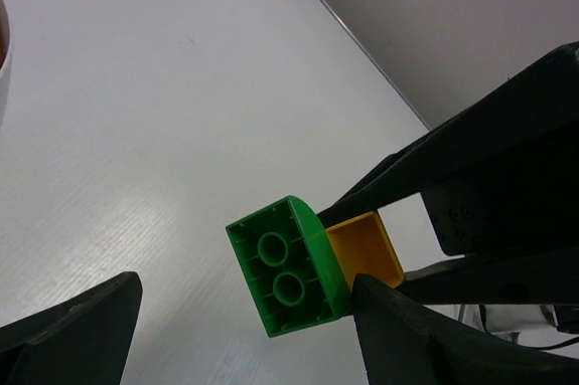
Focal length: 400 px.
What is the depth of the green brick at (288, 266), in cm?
15.7
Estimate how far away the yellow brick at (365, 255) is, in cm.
17.1
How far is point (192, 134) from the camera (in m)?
0.38
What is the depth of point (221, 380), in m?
0.32
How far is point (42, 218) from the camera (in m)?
0.28
